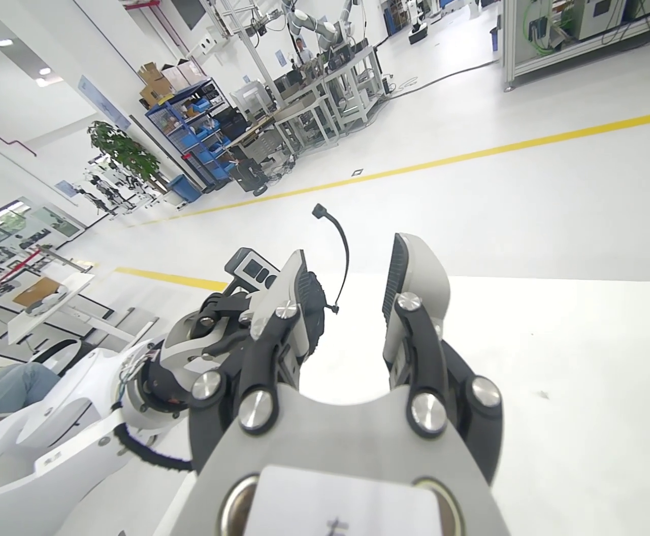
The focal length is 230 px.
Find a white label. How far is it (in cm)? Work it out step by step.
Location: (294, 501)
Edge pixels: (253, 500), (436, 500)
Size in pixels = 436 - 253 = 183 px
True size: about 3.5 cm
Distance from the camera = focal length * true size / size in pixels = 230 * 3.5 / 183 = 4.4 cm
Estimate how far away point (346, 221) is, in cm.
202.2
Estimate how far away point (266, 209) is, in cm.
298.6
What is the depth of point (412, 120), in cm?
295.3
